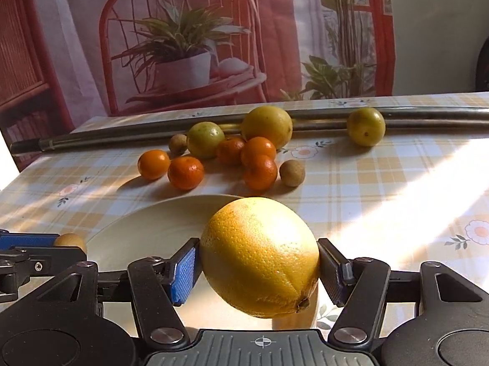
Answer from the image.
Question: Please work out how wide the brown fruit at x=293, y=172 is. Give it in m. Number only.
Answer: 0.025

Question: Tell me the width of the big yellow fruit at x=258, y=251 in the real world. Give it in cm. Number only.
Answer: 4.8

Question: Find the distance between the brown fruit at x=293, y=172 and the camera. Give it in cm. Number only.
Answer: 30.1

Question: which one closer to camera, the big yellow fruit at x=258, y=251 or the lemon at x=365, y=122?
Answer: big yellow fruit

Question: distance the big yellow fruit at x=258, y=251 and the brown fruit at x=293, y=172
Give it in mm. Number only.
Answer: 194

